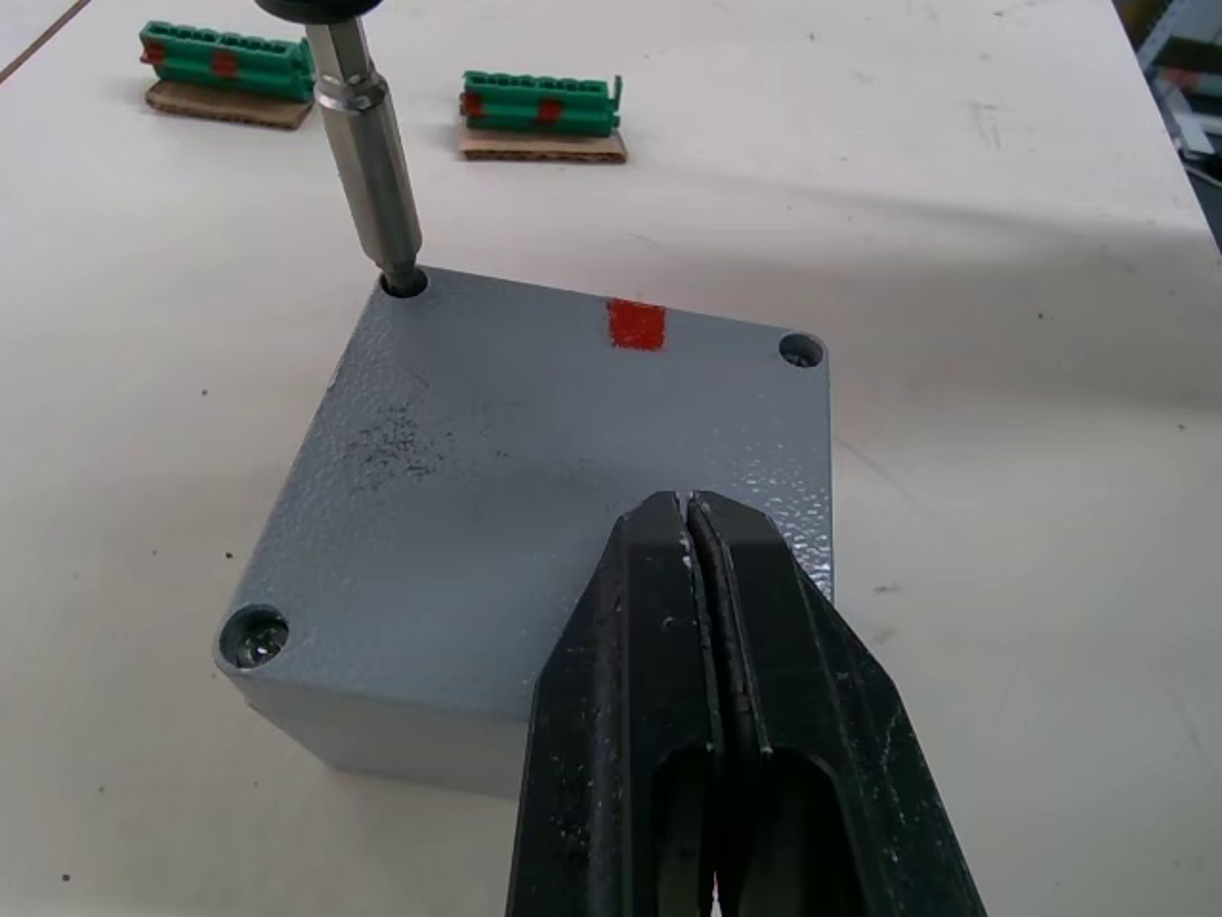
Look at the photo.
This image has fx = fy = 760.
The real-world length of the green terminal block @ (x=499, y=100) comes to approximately 0.046 m.
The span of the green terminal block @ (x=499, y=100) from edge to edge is 0.016 m.
